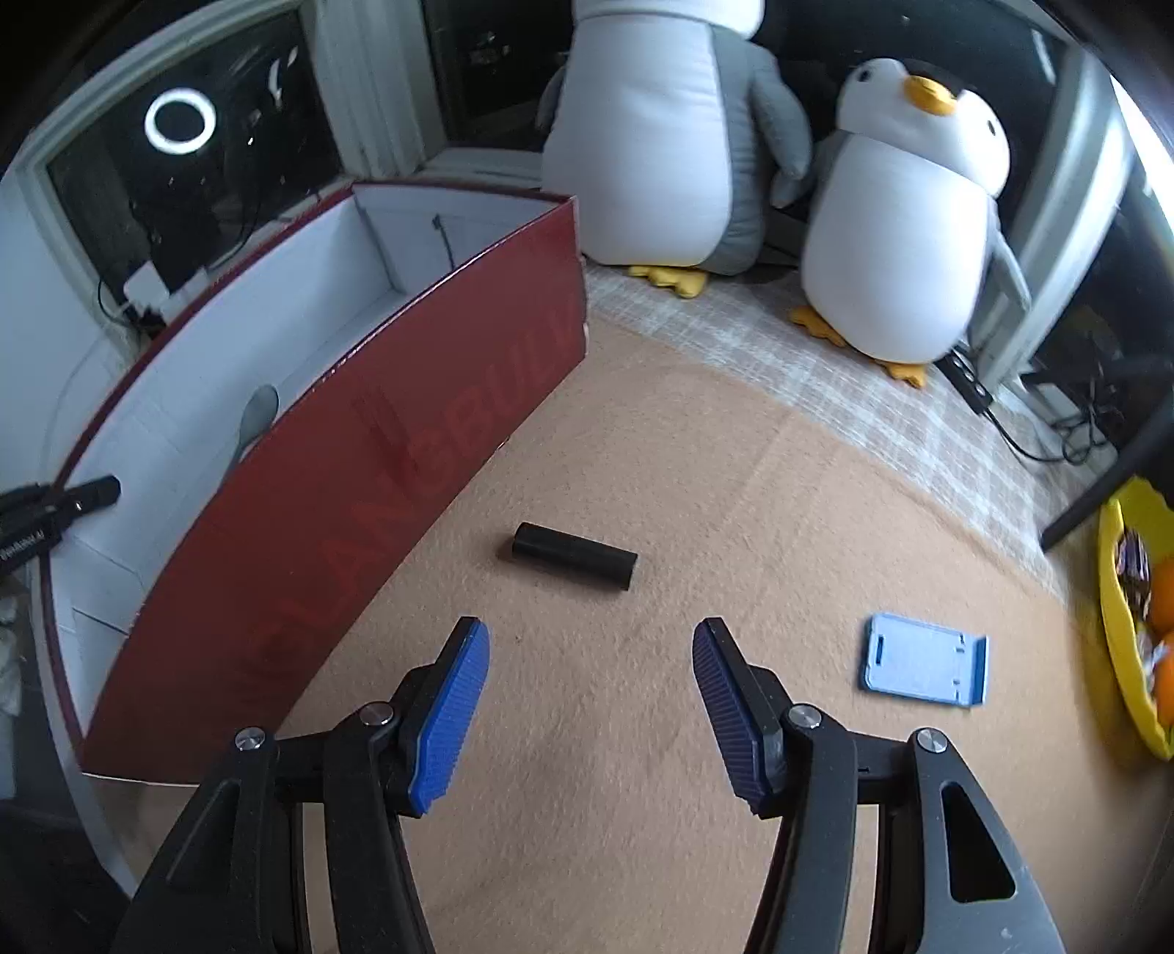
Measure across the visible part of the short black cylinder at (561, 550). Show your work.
Actual size ≈ 5.1 cm
Edges: (514, 536), (632, 572)
Size in pixels = √((632 - 514)² + (572 - 536)²) = 123 px
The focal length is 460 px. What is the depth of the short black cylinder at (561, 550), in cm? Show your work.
Depth = focal length × actual size / size in pixels = 460 × 5.1 / 123 = 19.1 cm
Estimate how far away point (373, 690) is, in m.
0.17
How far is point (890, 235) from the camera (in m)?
0.17
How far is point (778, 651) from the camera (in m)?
0.17
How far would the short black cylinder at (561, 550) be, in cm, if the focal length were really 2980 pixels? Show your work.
Depth = focal length × actual size / size in pixels = 2980 × 5.1 / 123 = 123.6 cm
